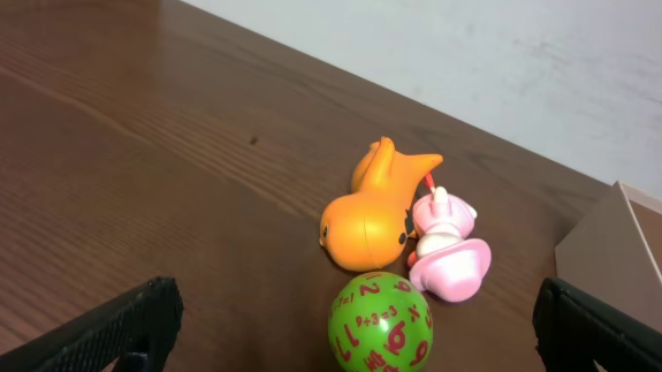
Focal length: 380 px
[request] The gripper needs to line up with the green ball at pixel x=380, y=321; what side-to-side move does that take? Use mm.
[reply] 17 mm to the right to line up with the green ball at pixel x=380, y=321.
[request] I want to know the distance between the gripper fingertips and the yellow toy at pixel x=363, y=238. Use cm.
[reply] Estimated at 18 cm.
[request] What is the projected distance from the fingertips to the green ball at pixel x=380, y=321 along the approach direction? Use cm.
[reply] Something like 8 cm.
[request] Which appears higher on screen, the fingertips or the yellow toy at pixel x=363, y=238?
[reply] In the image, the yellow toy at pixel x=363, y=238 appears higher than the fingertips.
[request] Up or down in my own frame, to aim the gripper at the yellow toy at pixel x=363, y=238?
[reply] In gripper coordinates, the vertical direction toward the yellow toy at pixel x=363, y=238 is down.
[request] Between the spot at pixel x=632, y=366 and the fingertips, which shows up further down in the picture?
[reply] In the picture, the spot at pixel x=632, y=366 appears further down.
